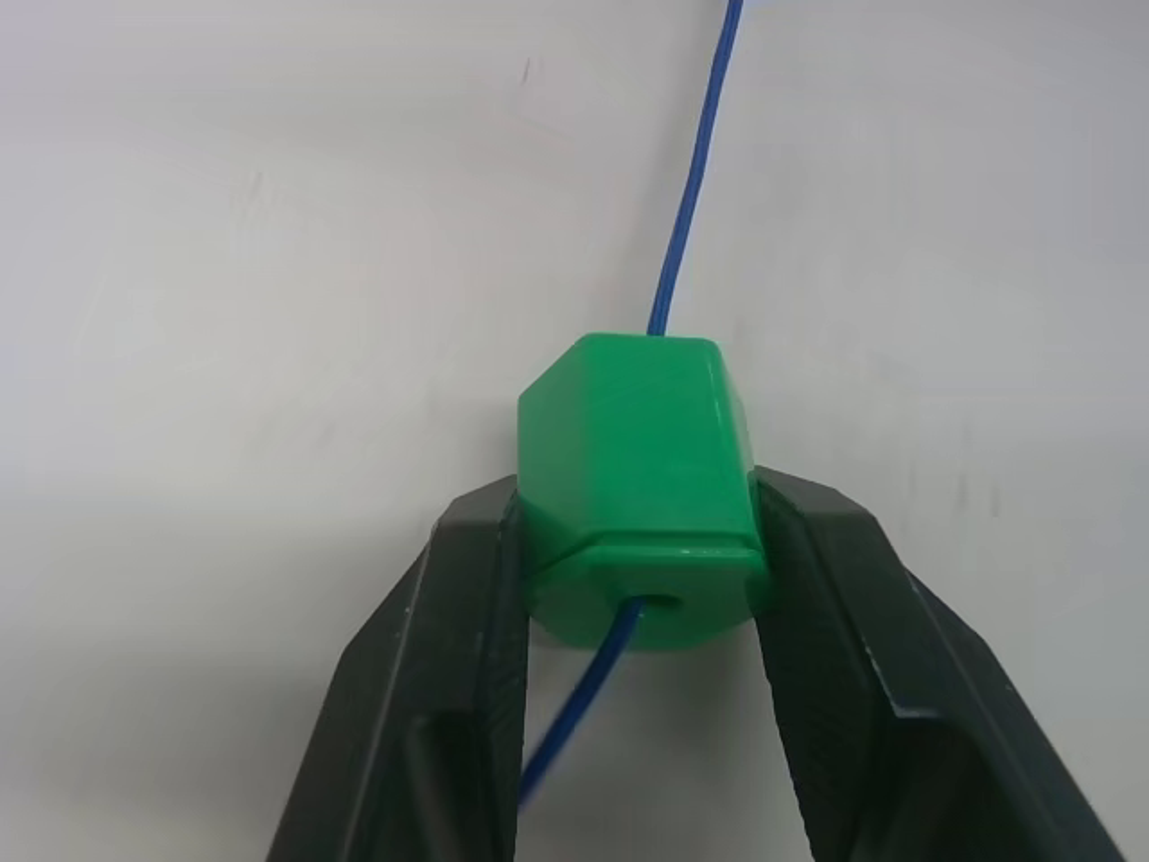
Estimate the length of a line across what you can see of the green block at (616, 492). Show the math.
Physical span ≈ 2.8 cm
Endpoints: (521, 499), (752, 482)
Apparent span = √((752 − 521)² + (499 − 482)²) = 232 px
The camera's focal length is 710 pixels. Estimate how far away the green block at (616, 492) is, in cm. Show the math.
Distance from the camera = focal length × physical span / apparent span = 710 × 2.8 / 232 = 8.6 cm
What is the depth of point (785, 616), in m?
0.076
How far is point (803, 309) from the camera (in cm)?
12.4
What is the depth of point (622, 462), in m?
0.081
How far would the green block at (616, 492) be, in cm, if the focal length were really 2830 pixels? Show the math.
Distance from the camera = focal length × physical span / apparent span = 2830 × 2.8 / 232 = 34.2 cm
